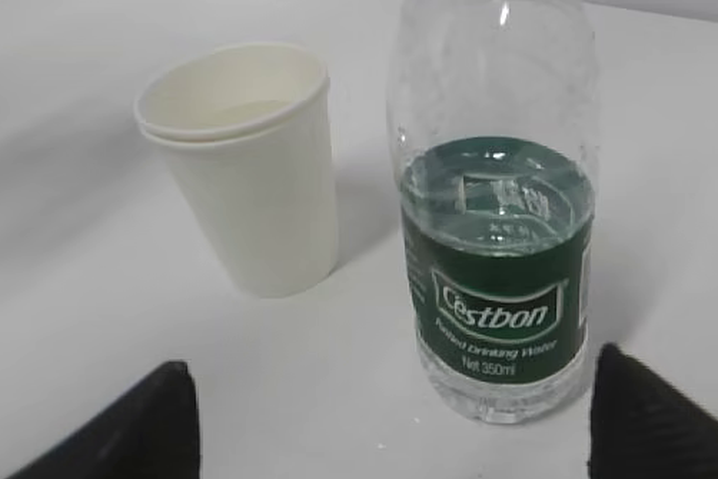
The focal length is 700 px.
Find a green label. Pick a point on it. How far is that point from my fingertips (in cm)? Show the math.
Where the fingertips would meet: at (393, 403), depth ~ 12.1 cm
Green label: at (501, 318), depth ~ 20.3 cm
Ahead = object depth - fingertip depth = 20.3 - 12.1 = 8.2 cm
Right of the fingertips ~ 3.0 cm
Down from the fingertips ~ -0.8 cm
Total distance = sqrt(ahead**2 + right**2 + down**2) = sqrt(8.2**2 + 3.0**2 + (-0.8)**2) = 8.8 cm
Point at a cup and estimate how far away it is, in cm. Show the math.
Position in the image: (269, 205)
Opposite edges: (206, 56), (335, 264)
Apparent span = sqrt((335 - 206)**2 + (264 - 56)**2) = 245 px
Real span ~ 10.4 cm
Distance from the camera = focal length * real span / apparent span = 700 * 10.4 / 245 = 29.7 cm
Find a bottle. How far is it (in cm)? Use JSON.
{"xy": [494, 69], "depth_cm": 45.5}
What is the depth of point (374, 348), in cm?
27.9
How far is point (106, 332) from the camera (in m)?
0.307
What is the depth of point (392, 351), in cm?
27.6
